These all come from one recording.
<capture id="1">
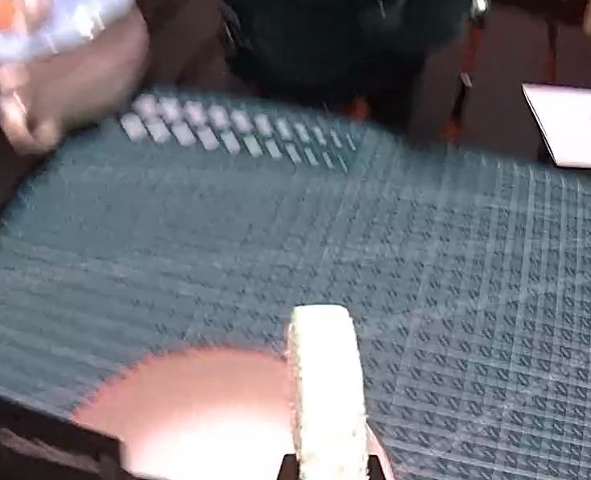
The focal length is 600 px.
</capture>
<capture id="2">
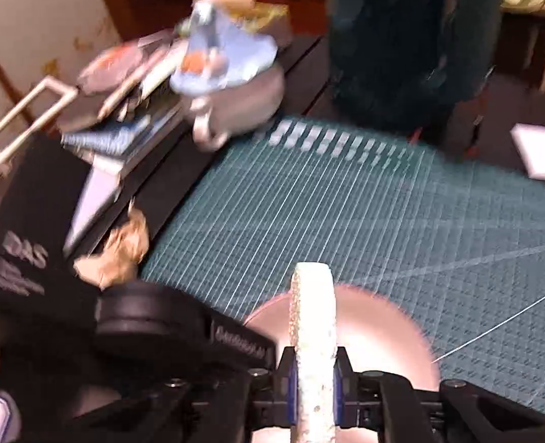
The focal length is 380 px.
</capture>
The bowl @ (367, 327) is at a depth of 19.4 centimeters.
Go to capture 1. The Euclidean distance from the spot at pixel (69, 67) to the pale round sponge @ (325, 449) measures 28.6 centimeters.
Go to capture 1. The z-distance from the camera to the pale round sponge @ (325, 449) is 10.9 centimeters.
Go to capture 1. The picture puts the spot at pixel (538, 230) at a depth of 30.3 centimeters.
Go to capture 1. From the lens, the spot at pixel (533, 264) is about 28.9 centimeters away.
